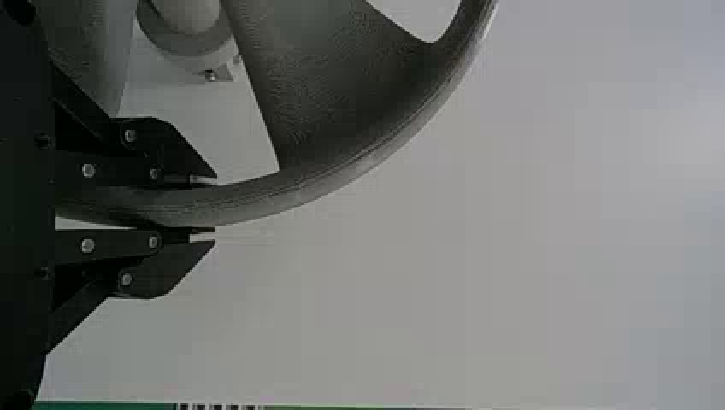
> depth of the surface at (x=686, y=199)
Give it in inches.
15.6 inches.
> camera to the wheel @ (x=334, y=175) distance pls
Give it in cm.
13.1 centimeters.
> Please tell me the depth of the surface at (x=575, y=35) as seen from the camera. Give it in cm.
39.0 centimeters.
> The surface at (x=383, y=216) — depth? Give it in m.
0.334 meters.
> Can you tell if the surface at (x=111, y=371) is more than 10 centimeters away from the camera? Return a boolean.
True
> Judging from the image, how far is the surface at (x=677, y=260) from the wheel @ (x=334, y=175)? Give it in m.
0.435 meters.
